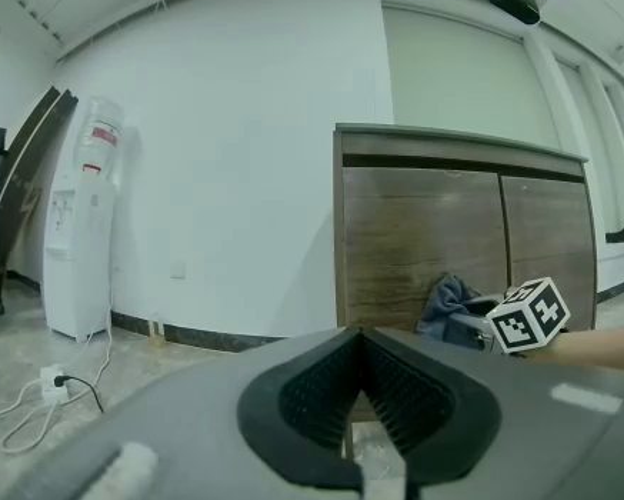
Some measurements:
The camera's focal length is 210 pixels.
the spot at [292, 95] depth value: 0.94 m
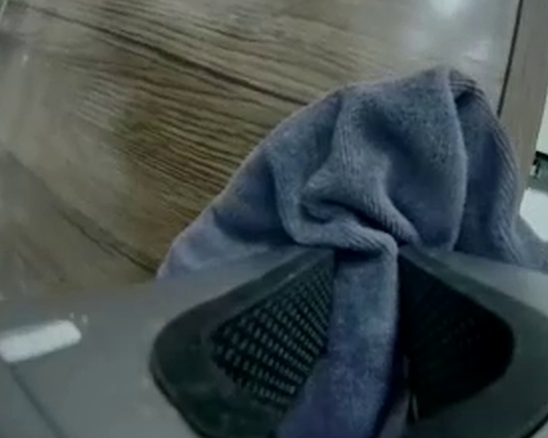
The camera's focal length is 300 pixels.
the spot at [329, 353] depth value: 0.11 m
